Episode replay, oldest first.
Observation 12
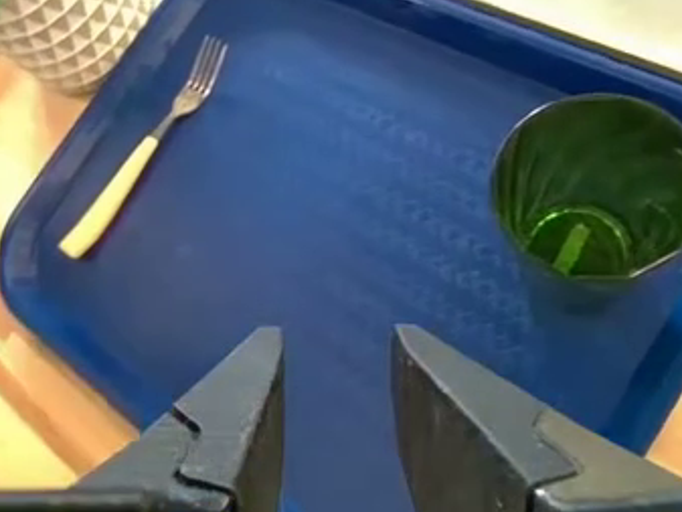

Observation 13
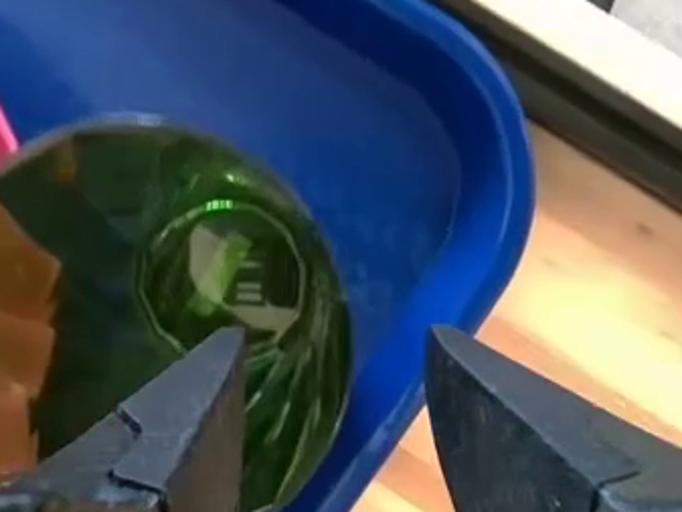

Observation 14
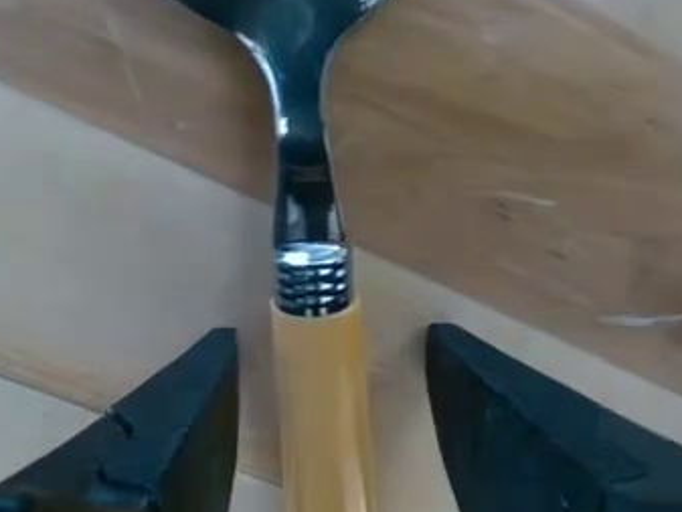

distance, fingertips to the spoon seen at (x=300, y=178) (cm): 4
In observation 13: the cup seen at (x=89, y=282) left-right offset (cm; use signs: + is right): -5
